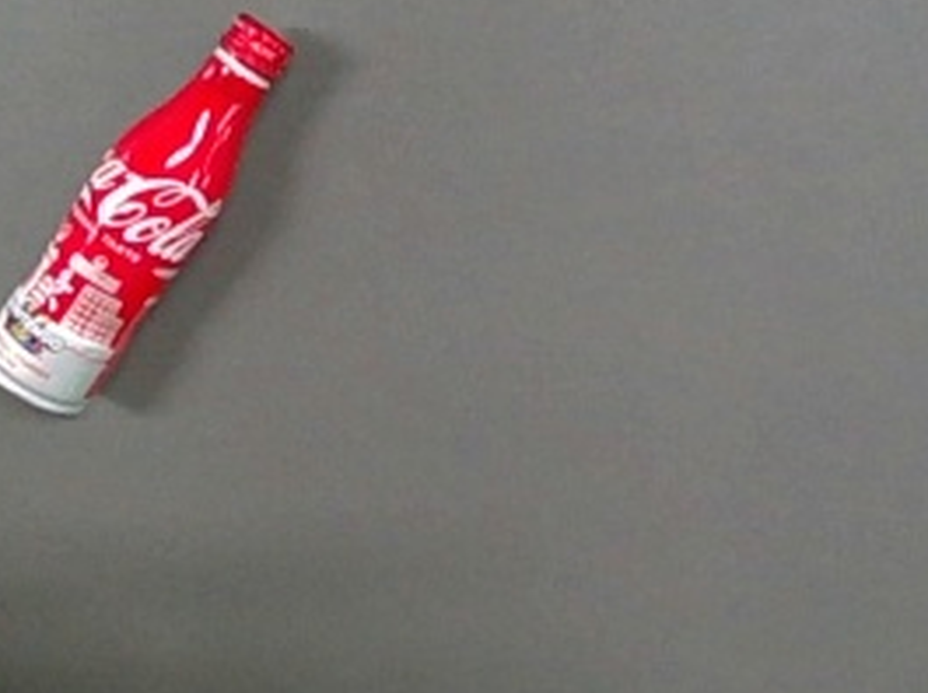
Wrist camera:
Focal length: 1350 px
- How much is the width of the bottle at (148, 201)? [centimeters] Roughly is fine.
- I'd estimate 5 cm.
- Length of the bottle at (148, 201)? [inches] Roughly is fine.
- Probably 7 in.
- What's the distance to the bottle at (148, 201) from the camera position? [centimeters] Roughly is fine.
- Looks like 56 cm.
